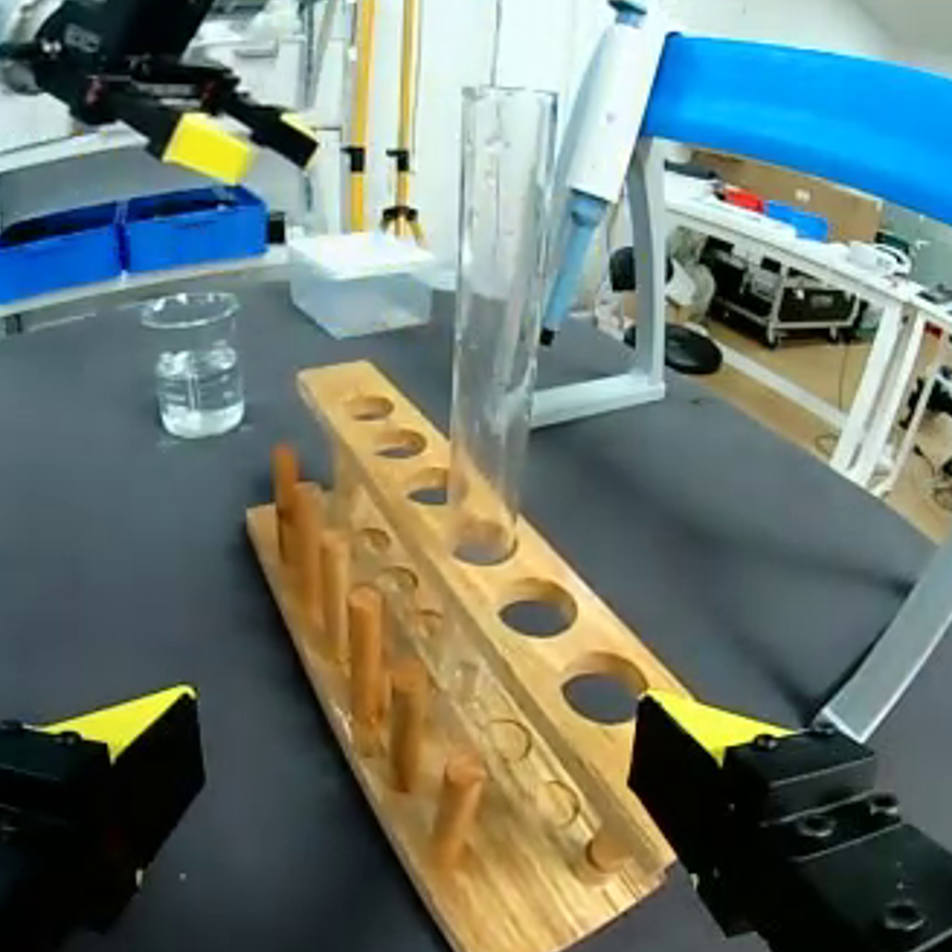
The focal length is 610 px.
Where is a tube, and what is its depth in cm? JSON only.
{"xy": [509, 126], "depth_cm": 10.6}
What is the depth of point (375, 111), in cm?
201.7
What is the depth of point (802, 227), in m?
1.63
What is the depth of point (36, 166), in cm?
161.5
